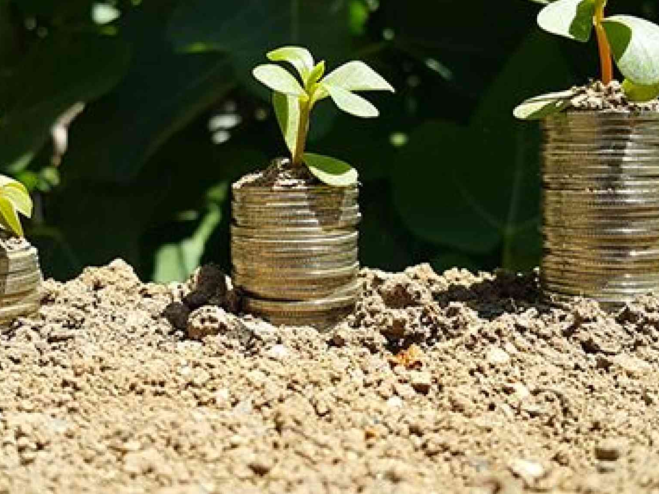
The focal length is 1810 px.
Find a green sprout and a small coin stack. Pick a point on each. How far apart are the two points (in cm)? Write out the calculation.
Green sprout: at (585, 13), depth: about 33.0 cm
Small coin stack: at (605, 205), depth: about 33.4 cm
Offset in the image plane: about 3.5 cm
Depth offset = 33.4 - 33.0 = 0.4 cm
Distance = sqrt(offset in the image plane^2 + depth offset^2) = sqrt(3.5^2 + 0.4^2) = 3.5 cm
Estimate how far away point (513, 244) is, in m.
0.456
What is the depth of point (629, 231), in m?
0.336
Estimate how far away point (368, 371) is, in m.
0.317
